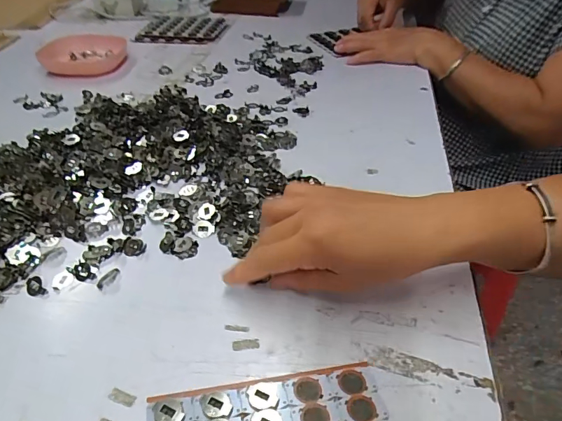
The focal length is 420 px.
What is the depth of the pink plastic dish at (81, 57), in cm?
70.8
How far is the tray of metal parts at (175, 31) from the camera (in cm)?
83.4
